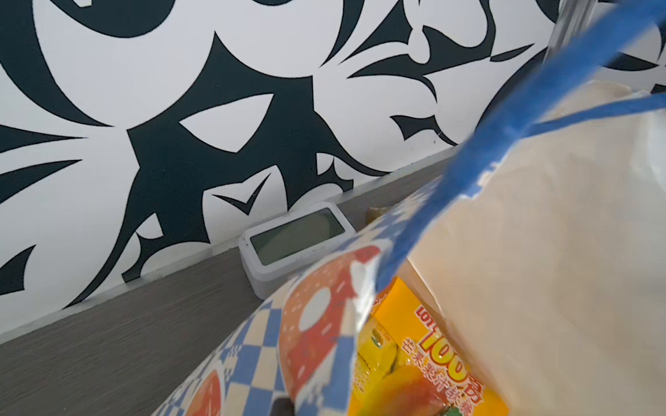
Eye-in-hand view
Which would the camera see as farther away: point (246, 383) or point (65, 39)? Answer: Point (65, 39)
How far would I have to move to get from point (171, 14) to point (354, 113) in a straight line? Answer: 29.1 cm
Determine whether point (662, 361) is located at a distance greater than 40 cm from the camera. Answer yes or no. Answer: No
